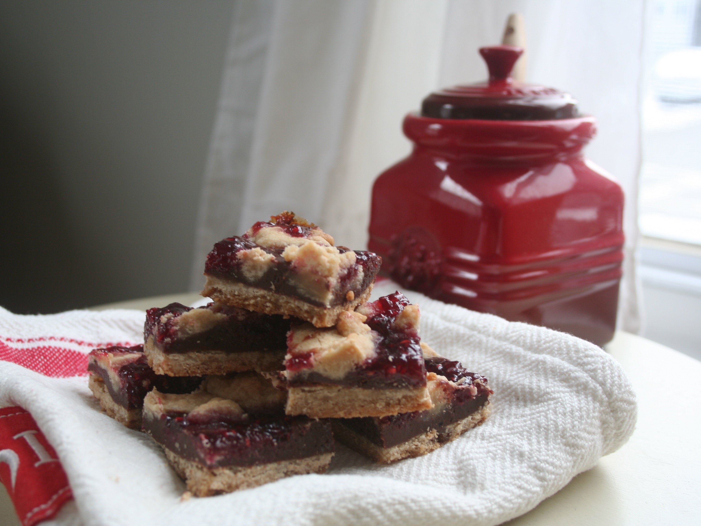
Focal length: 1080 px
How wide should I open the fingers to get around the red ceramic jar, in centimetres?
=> 10.4 cm
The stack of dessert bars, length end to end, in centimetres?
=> 12.7 cm
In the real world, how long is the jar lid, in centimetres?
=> 6.3 cm
